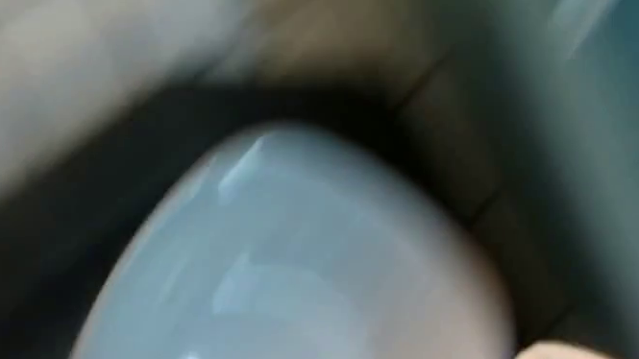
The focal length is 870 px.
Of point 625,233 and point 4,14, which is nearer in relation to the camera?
point 625,233

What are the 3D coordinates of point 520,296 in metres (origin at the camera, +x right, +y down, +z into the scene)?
(0.067, 0.040, 0.302)

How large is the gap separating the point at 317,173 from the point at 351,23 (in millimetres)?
65

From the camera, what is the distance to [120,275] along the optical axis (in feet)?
0.791

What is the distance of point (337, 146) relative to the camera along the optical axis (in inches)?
11.50

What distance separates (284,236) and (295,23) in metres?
0.074

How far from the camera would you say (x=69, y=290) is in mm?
253

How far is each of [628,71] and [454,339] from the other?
13.3cm

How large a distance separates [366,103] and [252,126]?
0.152ft

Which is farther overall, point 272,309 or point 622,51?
point 622,51

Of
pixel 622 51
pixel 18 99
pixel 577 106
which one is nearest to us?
pixel 577 106

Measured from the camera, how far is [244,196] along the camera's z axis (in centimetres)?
26.3

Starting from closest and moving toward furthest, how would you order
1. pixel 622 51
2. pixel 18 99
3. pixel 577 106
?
1. pixel 577 106
2. pixel 18 99
3. pixel 622 51

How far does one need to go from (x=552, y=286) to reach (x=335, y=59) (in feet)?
0.351

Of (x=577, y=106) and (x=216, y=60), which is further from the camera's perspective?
(x=216, y=60)

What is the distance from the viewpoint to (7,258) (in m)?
0.231

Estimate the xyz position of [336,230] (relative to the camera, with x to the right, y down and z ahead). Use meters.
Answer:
(0.005, 0.016, 0.274)

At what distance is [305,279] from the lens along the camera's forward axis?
27.8 cm

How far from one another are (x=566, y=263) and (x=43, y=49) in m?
0.180

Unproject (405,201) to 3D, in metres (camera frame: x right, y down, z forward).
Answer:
(0.026, 0.007, 0.270)

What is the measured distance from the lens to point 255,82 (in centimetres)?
28.6

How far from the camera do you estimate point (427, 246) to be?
0.893ft

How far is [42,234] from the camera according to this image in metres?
0.236
